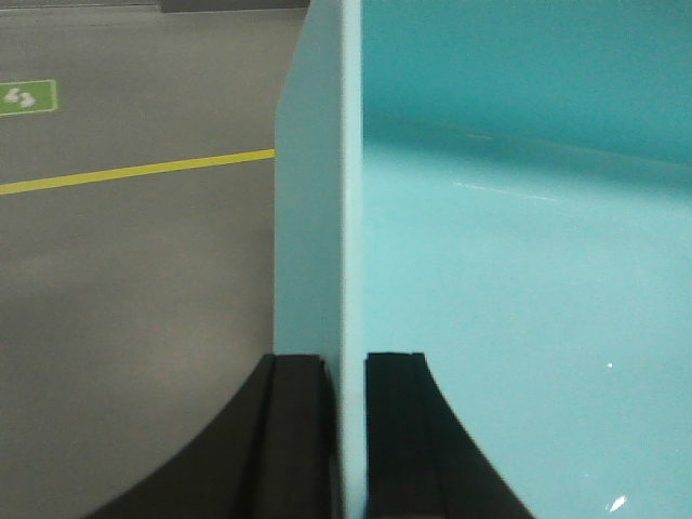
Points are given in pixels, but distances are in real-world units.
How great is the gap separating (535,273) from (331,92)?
0.457 feet

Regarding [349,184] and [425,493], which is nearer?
[425,493]

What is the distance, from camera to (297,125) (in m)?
0.201

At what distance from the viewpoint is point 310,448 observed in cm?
8.4

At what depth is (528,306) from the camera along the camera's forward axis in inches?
9.01

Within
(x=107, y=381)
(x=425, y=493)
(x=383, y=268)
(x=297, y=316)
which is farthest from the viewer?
(x=107, y=381)

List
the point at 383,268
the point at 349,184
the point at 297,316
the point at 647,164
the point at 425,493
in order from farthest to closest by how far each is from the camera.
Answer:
the point at 647,164 > the point at 383,268 > the point at 297,316 > the point at 349,184 > the point at 425,493

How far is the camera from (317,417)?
0.300 ft

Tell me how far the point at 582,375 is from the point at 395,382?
0.164 m

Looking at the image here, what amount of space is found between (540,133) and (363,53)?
97mm

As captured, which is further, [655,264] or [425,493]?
[655,264]

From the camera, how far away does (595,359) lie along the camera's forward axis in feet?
0.759

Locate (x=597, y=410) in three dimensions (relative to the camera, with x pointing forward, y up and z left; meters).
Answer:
(0.225, -0.073, -0.109)

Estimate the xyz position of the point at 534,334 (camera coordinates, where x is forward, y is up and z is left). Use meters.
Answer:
(0.226, -0.041, -0.084)

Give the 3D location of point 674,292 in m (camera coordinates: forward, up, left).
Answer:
(0.255, -0.026, -0.160)

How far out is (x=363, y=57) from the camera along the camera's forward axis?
232 mm

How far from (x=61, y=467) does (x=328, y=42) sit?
1330mm

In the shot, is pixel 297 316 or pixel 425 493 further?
pixel 297 316

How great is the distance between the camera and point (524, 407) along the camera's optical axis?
8.62 inches

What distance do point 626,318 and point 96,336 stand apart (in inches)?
52.98

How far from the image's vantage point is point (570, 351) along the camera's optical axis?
0.751 feet

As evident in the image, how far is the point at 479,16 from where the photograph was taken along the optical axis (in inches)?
8.50

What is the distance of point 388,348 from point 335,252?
4.02 inches
